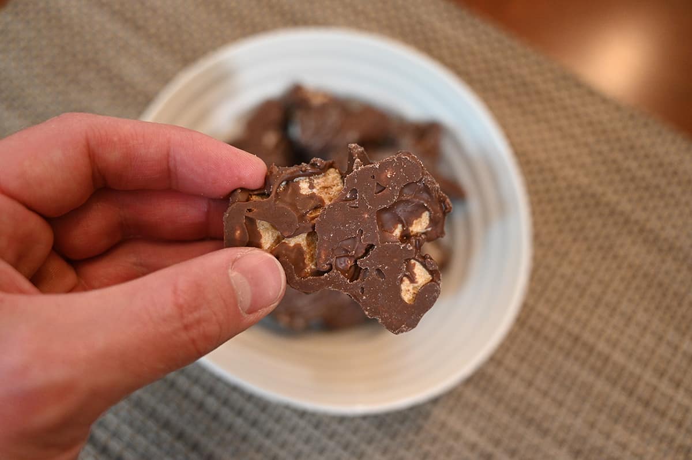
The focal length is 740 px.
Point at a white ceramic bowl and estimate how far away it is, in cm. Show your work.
Location: (474, 222)
Edge pixels: (308, 31), (435, 393)
Apparent size = sqrt((435 - 308)^2 + (393 - 31)^2) = 384 px
Physical size: about 16.3 cm
Depth = focal length * physical size / apparent size = 740 * 16.3 / 384 = 31.4 cm
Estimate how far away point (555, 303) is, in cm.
33.1
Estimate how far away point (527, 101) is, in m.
0.35
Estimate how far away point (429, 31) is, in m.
0.36
